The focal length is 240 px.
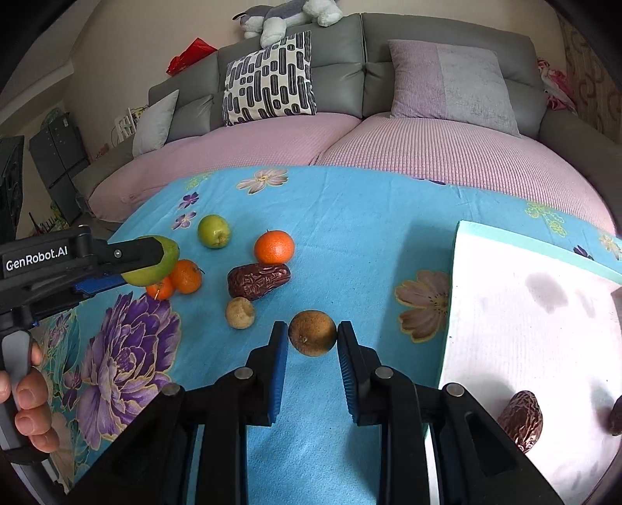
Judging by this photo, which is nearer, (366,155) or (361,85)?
(366,155)

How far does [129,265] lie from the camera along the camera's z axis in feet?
0.326

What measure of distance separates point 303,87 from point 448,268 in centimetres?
79.5

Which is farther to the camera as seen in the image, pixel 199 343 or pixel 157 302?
pixel 157 302

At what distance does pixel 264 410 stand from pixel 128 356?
19.6cm

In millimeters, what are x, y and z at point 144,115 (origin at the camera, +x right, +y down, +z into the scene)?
(-1039, -955, 998)

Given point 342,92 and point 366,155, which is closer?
point 366,155

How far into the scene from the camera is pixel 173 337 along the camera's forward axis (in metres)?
0.183

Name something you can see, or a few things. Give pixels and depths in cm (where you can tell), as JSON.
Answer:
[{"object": "round brown fruit", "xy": [312, 338], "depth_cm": 11.3}, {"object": "small tan round fruit", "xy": [240, 312], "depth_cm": 17.4}, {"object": "teal-edged white tray", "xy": [537, 311]}, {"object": "dark wrinkled date", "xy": [259, 281], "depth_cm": 19.3}]

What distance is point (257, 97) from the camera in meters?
0.674

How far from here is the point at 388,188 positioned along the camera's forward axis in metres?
0.281

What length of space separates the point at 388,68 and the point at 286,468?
1.018 m

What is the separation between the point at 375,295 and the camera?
0.183m

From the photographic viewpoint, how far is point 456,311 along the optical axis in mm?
153

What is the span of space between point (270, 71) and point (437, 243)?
84.2cm

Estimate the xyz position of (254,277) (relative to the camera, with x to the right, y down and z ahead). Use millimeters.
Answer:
(-45, 9, 193)

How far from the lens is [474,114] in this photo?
432mm

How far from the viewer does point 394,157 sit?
36.6 centimetres
